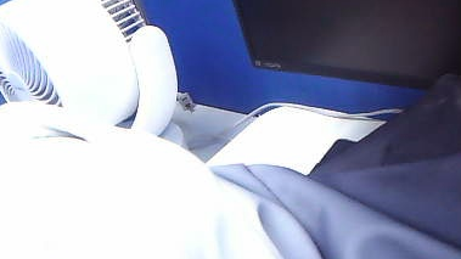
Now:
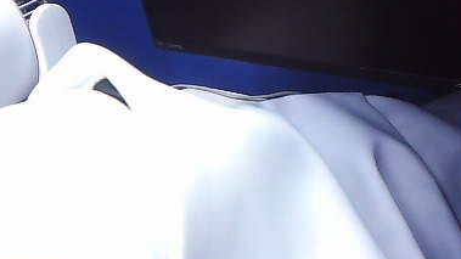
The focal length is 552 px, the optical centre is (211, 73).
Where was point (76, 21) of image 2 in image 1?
[173, 41]
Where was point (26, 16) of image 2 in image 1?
[127, 39]
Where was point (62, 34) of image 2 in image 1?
[161, 55]
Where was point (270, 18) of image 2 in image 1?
[377, 36]
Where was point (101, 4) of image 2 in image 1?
[195, 24]
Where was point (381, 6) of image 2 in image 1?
out of view
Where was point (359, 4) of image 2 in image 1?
out of view
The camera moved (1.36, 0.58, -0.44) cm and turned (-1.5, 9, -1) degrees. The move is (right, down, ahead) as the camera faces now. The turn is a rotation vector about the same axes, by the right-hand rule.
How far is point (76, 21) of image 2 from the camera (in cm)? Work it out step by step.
Same point in image 1: (173, 41)
Lens distortion: small
Corrected for the turn = (173, 41) rotated by (1.5, -9, 1) degrees = (85, 24)
Disparity in x = 85 - 76 = 9 px, too small to triangulate
Depth by eye ~ 102.9 cm
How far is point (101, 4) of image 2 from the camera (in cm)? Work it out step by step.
Same point in image 1: (195, 24)
Lens distortion: small
Corrected for the turn = (195, 24) rotated by (1.5, -9, 1) degrees = (108, 7)
Disparity in x = 108 - 101 = 7 px, too small to triangulate
Depth by eye ~ 96.3 cm
